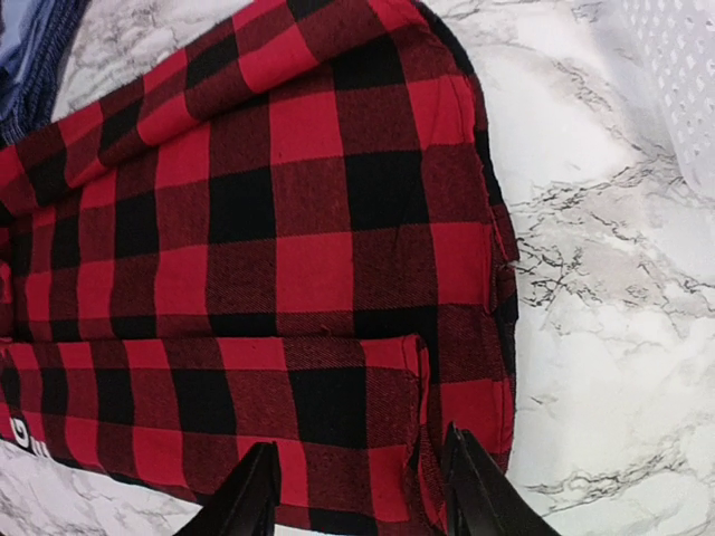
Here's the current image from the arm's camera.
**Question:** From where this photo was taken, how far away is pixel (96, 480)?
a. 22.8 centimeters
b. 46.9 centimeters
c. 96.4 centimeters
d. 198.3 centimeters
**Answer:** a.

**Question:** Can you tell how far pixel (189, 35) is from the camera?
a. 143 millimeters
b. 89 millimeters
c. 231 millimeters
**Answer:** c.

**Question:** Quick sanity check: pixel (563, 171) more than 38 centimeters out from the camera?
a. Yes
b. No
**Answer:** b.

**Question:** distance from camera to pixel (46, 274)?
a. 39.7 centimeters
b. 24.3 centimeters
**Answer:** b.

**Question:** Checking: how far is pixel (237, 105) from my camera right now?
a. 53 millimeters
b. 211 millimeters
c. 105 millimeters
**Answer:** b.

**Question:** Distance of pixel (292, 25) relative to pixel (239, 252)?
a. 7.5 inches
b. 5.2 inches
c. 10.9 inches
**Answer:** b.

